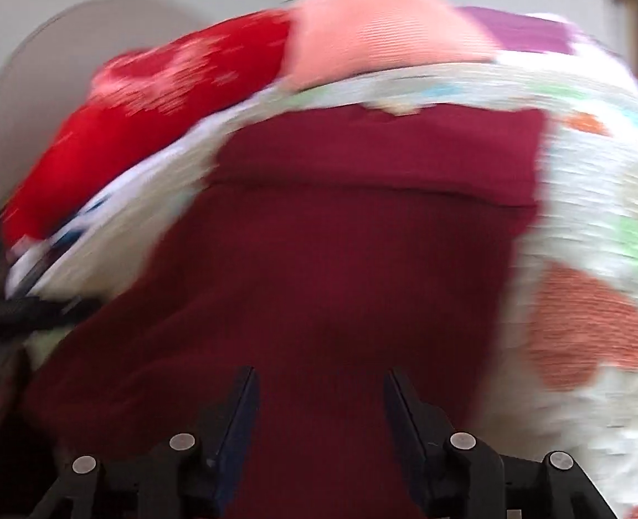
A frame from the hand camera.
If you stretched a string from the spot at pixel (53, 191) straight to the spot at pixel (40, 242), how long would it be? Roughly is fine. Reply in plain English.
The spot at pixel (53, 191) and the spot at pixel (40, 242) sit about 115 millimeters from each other.
I'd like to know the distance between the spot at pixel (320, 164) and the spot at pixel (459, 239). Roughly is fine. Reply in plain English.
The direct distance between the spot at pixel (320, 164) and the spot at pixel (459, 239) works out to 164 millimeters.
I want to know how far the spot at pixel (176, 286) is from the camera. Roughly is fine. Reply in plain English.
In camera coordinates, the spot at pixel (176, 286) has a depth of 276 millimeters.
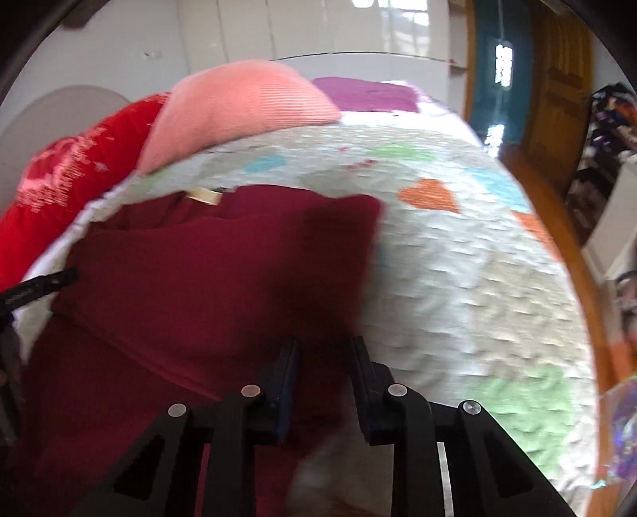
If you stretched a string from the spot at pixel (215, 359) straight to the spot at pixel (436, 219), how long would it be? Roughly is fine. Reply in plain English.
The spot at pixel (215, 359) and the spot at pixel (436, 219) sit about 201 millimeters from each other.
I'd like to know the distance between the spot at pixel (174, 362) and the spot at pixel (266, 256). Roughly is fine. Reply in plain English.
The direct distance between the spot at pixel (174, 362) and the spot at pixel (266, 256) works out to 93 millimeters.
I want to know how far the spot at pixel (266, 256) is from the camera. Roughly is fine. Reply in plain English.
In camera coordinates, the spot at pixel (266, 256) has a depth of 164 millimeters.
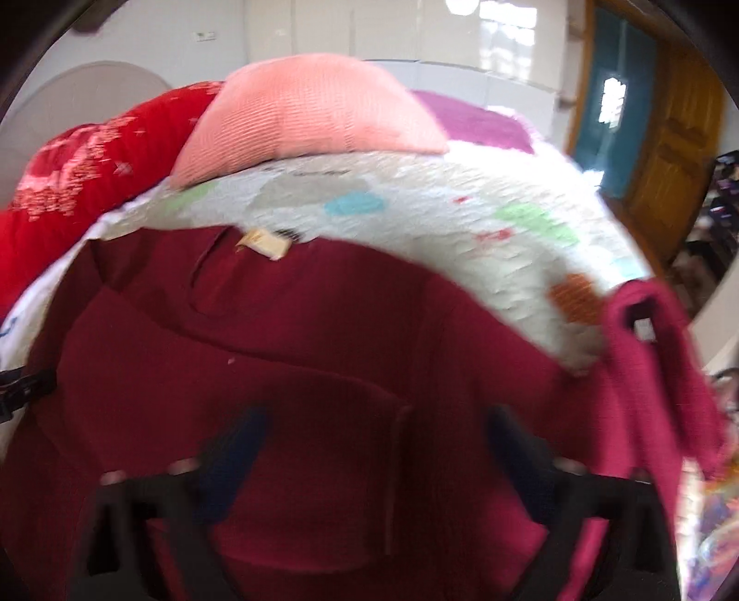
If you stretched a string from the spot at pixel (402, 157) straight to the spot at pixel (165, 421), how long would it be? Roughly is fine. Reply in plain English.
The spot at pixel (402, 157) and the spot at pixel (165, 421) sit about 393 millimeters from each other.
I'd like to know the distance between the spot at pixel (416, 323) and the spot at pixel (427, 263). Roughly is fine. Reply in plain English.
The direct distance between the spot at pixel (416, 323) and the spot at pixel (427, 263) works out to 57 millimeters.
I want to know how far the spot at pixel (566, 468) is from the camera. Roughly is fine. Reply in plain English.
In camera coordinates, the spot at pixel (566, 468) has a depth of 61 millimeters.
